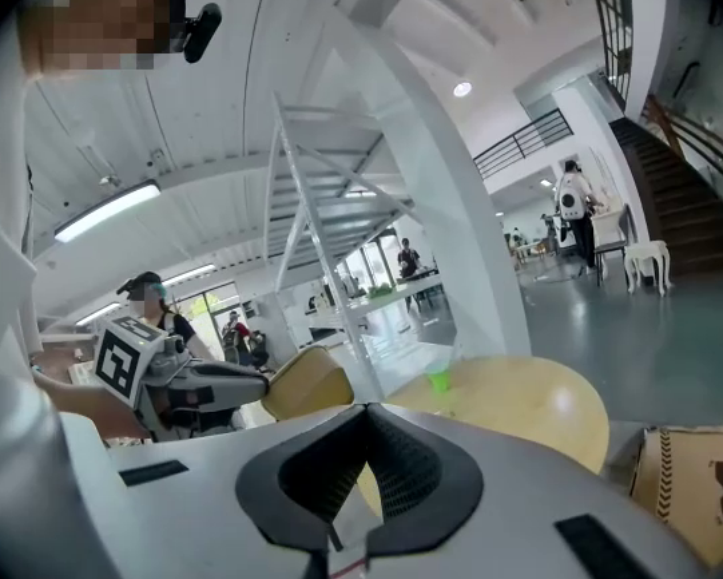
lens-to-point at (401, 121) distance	72 cm
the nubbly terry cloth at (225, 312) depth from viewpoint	No nubbly terry cloth in view
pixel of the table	(537, 407)
